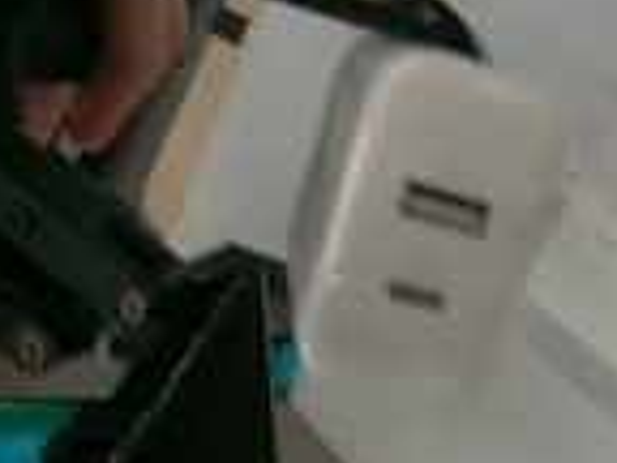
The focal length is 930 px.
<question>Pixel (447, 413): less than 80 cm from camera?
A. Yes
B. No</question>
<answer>A</answer>
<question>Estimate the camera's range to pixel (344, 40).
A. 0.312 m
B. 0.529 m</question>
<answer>B</answer>
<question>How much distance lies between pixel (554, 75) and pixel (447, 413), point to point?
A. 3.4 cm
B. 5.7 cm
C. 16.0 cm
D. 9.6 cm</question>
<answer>C</answer>
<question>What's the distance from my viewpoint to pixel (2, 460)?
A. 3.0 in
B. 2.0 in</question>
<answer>A</answer>
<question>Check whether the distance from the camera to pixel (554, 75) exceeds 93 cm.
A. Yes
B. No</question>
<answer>B</answer>
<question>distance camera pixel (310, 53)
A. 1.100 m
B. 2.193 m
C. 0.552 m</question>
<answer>C</answer>
